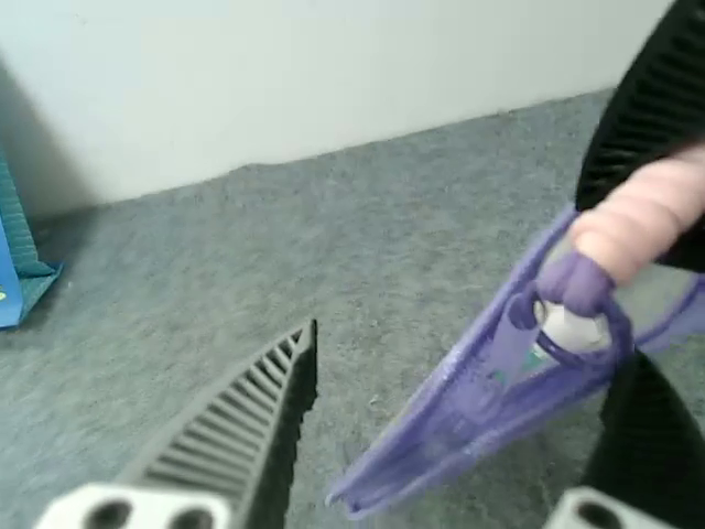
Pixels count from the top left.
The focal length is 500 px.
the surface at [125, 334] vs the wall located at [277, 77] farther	The wall located at [277, 77]
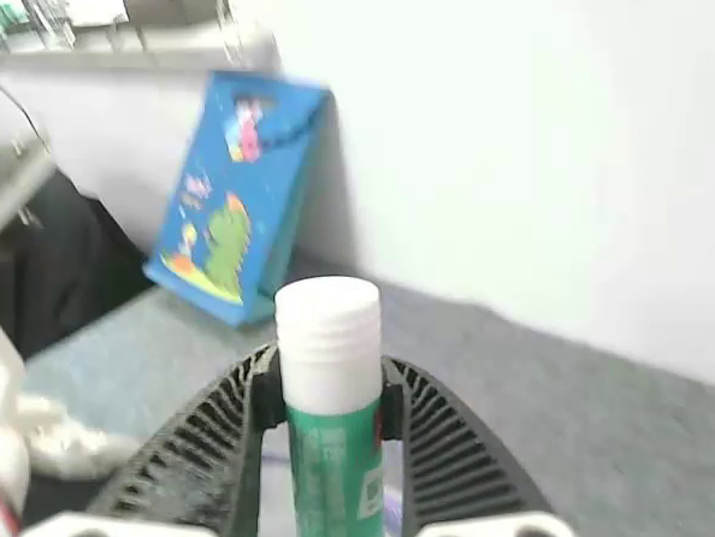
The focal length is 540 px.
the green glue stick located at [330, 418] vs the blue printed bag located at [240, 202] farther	The blue printed bag
